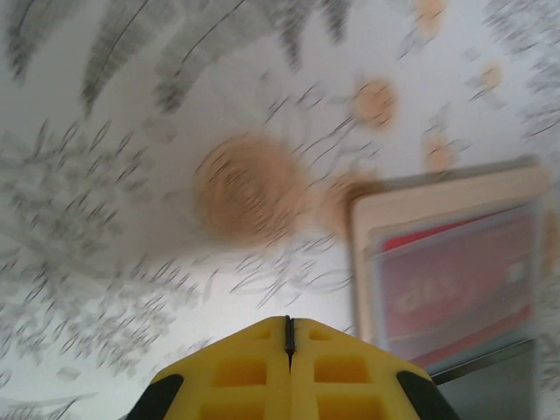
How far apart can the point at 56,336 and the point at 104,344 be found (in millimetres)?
14

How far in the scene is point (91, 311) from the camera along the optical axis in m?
0.11

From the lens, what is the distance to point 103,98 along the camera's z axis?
0.328 feet

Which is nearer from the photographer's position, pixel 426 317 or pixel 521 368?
pixel 426 317

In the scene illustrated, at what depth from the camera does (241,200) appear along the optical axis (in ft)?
0.39

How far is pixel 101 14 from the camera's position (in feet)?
0.32

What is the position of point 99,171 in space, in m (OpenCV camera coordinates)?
(-0.056, -0.012, 0.103)

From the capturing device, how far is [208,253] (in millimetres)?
118

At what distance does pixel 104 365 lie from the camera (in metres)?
0.11

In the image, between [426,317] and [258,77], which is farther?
[426,317]

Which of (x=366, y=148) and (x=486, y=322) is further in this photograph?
(x=486, y=322)

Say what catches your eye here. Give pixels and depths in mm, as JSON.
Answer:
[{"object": "card holder", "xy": [437, 191], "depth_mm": 145}]

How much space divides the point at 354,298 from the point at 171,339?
7.3 cm

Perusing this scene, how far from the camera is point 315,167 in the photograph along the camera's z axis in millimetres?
125

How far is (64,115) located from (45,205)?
27 mm

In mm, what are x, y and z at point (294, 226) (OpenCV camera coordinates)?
(4, 6, 127)

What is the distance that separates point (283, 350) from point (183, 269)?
57 mm

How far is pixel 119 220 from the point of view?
107mm
